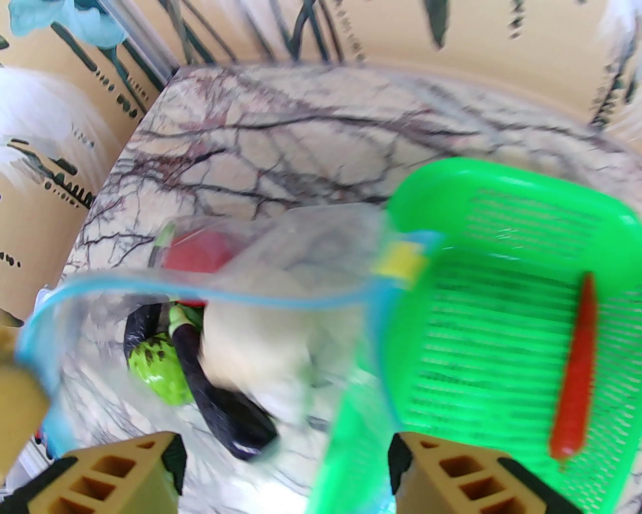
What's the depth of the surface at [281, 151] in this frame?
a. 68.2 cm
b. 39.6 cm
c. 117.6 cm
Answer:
b. 39.6 cm
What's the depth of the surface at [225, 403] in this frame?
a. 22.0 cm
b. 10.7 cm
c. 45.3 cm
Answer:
a. 22.0 cm
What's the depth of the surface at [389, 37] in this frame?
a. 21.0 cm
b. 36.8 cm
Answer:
b. 36.8 cm
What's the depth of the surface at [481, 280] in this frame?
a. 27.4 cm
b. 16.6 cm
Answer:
a. 27.4 cm
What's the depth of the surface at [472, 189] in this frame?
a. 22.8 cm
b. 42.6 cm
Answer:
a. 22.8 cm
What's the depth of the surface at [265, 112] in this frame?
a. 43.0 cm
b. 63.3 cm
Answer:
a. 43.0 cm
